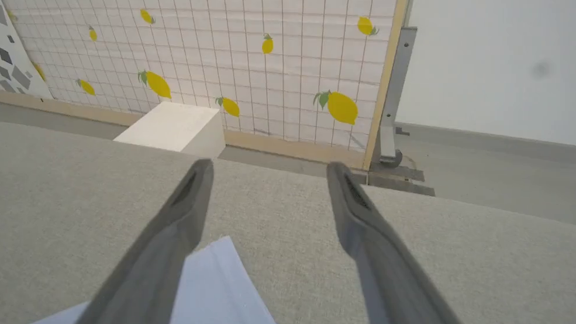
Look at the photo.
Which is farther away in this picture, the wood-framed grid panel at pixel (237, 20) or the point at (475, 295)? the wood-framed grid panel at pixel (237, 20)
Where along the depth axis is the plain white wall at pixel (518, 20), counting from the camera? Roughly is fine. 73 centimetres
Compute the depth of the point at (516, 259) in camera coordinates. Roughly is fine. 28 centimetres
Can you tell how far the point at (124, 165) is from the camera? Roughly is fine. 35 centimetres
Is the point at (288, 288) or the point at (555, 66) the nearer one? the point at (288, 288)
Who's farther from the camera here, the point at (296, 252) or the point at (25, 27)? the point at (25, 27)
